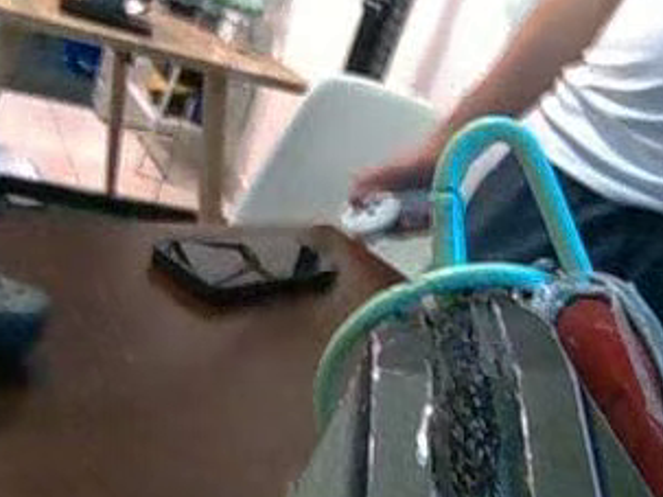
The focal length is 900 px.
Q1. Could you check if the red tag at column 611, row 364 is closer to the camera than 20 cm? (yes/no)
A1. yes

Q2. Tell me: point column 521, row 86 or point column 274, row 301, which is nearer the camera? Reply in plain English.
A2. It's point column 274, row 301.

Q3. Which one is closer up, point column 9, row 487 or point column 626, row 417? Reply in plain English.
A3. Should be point column 626, row 417.

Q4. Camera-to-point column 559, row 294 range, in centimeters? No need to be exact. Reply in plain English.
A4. About 11 cm.

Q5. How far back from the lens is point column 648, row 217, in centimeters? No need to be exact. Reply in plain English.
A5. 78 cm or so.

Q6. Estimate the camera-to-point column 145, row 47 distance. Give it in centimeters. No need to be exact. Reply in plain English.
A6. Depth: 152 cm.

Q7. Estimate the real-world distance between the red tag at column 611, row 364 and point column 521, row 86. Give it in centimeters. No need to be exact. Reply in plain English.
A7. About 82 cm, straight-line.

